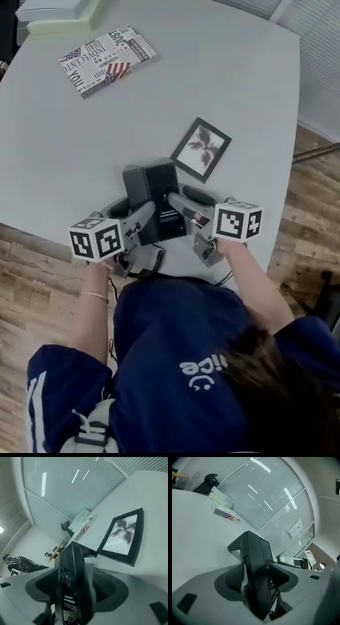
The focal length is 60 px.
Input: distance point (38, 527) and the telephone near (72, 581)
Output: The actual distance between point (38, 527) and the telephone near (72, 581) is close to 10.9 ft.
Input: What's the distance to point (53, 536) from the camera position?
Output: Point (53, 536) is at a depth of 8.0 ft.
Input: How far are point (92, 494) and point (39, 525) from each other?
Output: Between point (92, 494) and point (39, 525), the distance is 8.4 ft.
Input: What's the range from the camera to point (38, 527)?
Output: Along the camera's viewing axis, point (38, 527) is 7.9 ft out.
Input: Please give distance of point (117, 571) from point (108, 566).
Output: Between point (117, 571) and point (108, 566), the distance is 0.1 ft.
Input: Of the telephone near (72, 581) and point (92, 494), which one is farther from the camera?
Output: Depth comparison of point (92, 494) and the telephone near (72, 581): the farther is point (92, 494).
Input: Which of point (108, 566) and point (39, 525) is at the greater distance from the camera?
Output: Out of point (108, 566) and point (39, 525), the one further from the camera is point (39, 525).
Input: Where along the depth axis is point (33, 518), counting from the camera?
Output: The scene depth at point (33, 518) is 6.1 ft.
